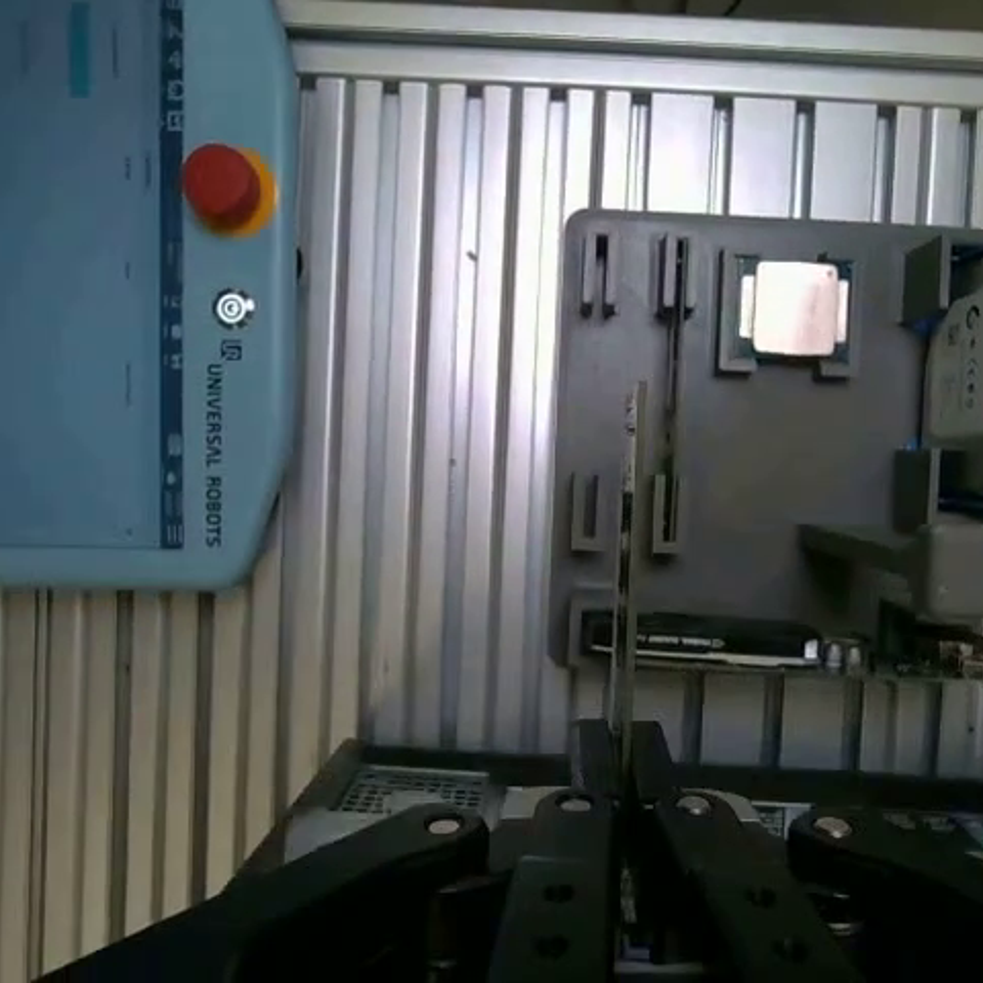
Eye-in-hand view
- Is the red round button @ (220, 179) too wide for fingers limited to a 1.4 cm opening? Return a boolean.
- true
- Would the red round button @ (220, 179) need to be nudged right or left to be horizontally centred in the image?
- right
